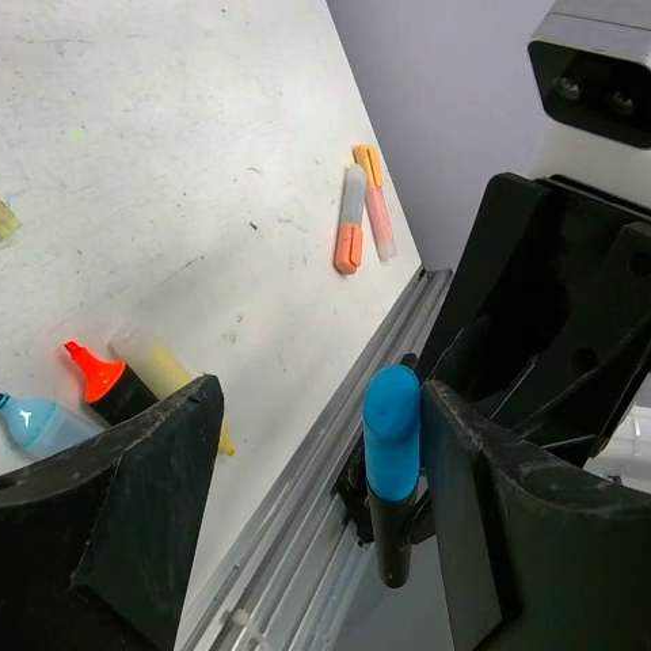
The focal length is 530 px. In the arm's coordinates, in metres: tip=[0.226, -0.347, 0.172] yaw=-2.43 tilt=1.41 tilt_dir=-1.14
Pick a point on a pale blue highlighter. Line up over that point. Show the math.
Pale blue highlighter: at (42, 427)
Going straight down, the gripper lands at: (26, 434)
Offset right in the picture ≈ 0.005 m
Offset up in the picture ≈ 0.003 m
Picture right, in the arm's axes = (cos(yaw), sin(yaw)) = (cos(-2.43), sin(-2.43)) = (-0.757, -0.653)
Picture up, in the arm's axes = (-sin(yaw), cos(yaw)) = (0.653, -0.757)
Move = offset right · picture right + offset up · picture up = 0.005 · (-0.757, -0.653) + 0.003 · (0.653, -0.757) = (-0.002, -0.006) m
New position = tip + move = (0.226, -0.347) + (-0.002, -0.006) = (0.224, -0.353) m
Length of the move = √((-0.002)² + (-0.006)²) = 0.006 m
Lined up already (within 0.02 m)? 0.006 < 0.02, so yes
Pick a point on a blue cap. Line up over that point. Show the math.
Blue cap: at (392, 400)
Going straight down, the gripper lands at: (26, 434)
Offset right in the picture ≈ 0.008 m
Offset up in the picture ≈ -0.004 m
Picture right, in the arm's axes = (cos(yaw), sin(yaw)) = (cos(-2.43), sin(-2.43)) = (-0.757, -0.653)
Picture up, in the arm's axes = (-sin(yaw), cos(yaw)) = (0.653, -0.757)
Move = offset right · picture right + offset up · picture up = 0.008 · (-0.757, -0.653) + (-0.004) · (0.653, -0.757) = (-0.009, -0.002) m
New position = tip + move = (0.226, -0.347) + (-0.009, -0.002) = (0.217, -0.349) m
Length of the move = √((-0.009)² + (-0.002)²) = 0.009 m
Lined up already (within 0.02 m)? 0.009 < 0.02, so yes
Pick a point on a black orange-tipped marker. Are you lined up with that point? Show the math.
Black orange-tipped marker: at (118, 396)
Going straight down, the gripper lands at: (26, 434)
Offset right in the picture ≈ 0.037 m
Offset up in the picture ≈ 0.023 m
Picture right, in the arm's axes = (cos(yaw), sin(yaw)) = (cos(-2.43), sin(-2.43)) = (-0.757, -0.653)
Picture up, in the arm's axes = (-sin(yaw), cos(yaw)) = (0.653, -0.757)
Move = offset right · picture right + offset up · picture up = 0.037 · (-0.757, -0.653) + 0.023 · (0.653, -0.757) = (-0.013, -0.042) m
New position = tip + move = (0.226, -0.347) + (-0.013, -0.042) = (0.213, -0.389) m
Length of the move = √((-0.013)² + (-0.042)²) = 0.044 m
Lined up (within 0.02 m)? 0.044 ≥ 0.02, so no
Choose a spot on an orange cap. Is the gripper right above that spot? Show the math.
Orange cap: at (102, 373)
Going straight down, the gripper lands at: (26, 434)
Offset right in the picture ≈ 0.029 m
Offset up in the picture ≈ 0.033 m
Picture right, in the arm's axes = (cos(yaw), sin(yaw)) = (cos(-2.43), sin(-2.43)) = (-0.757, -0.653)
Picture up, in the arm's axes = (-sin(yaw), cos(yaw)) = (0.653, -0.757)
Move = offset right · picture right + offset up · picture up = 0.029 · (-0.757, -0.653) + 0.033 · (0.653, -0.757) = (0.000, -0.044) m
New position = tip + move = (0.226, -0.347) + (0.000, -0.044) = (0.226, -0.391) m
Length of the move = √(0.000² + (-0.044)²) = 0.044 m
Lined up (within 0.02 m)? 0.044 ≥ 0.02, so no
